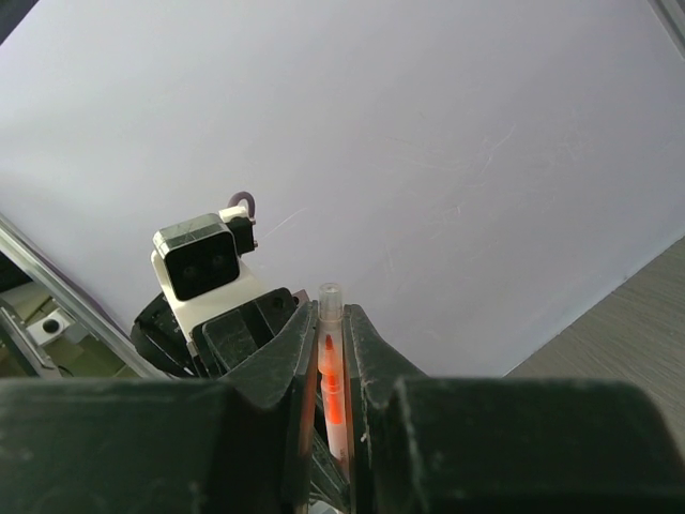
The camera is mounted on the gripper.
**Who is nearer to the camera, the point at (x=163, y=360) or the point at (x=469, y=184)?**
point at (x=163, y=360)

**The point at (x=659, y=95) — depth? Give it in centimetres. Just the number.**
67.1

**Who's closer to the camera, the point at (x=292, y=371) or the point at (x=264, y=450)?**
point at (x=264, y=450)

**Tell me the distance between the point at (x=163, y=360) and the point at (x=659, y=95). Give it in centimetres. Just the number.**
81.8

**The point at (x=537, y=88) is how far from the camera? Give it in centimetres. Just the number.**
66.6

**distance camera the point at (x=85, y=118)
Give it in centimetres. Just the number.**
66.5

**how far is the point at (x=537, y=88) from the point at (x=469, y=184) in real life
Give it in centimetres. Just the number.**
18.3

